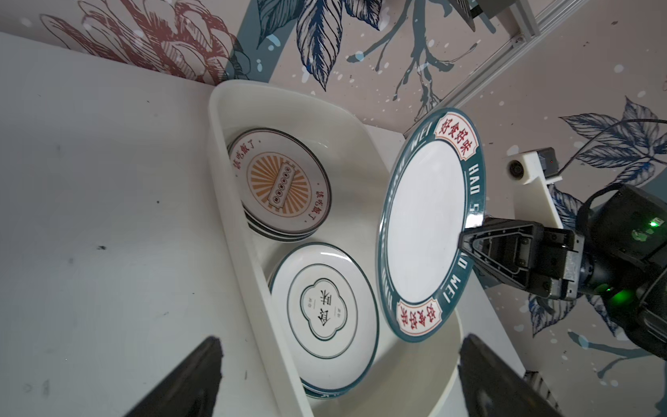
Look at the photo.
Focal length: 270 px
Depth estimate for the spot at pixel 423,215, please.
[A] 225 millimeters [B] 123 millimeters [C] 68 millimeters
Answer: [A]
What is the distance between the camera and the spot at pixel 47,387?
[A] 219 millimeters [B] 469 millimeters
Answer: [A]
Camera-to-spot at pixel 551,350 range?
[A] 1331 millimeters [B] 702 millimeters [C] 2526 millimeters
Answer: [B]
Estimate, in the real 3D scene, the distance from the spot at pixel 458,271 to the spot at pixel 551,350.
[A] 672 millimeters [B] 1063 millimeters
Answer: [A]
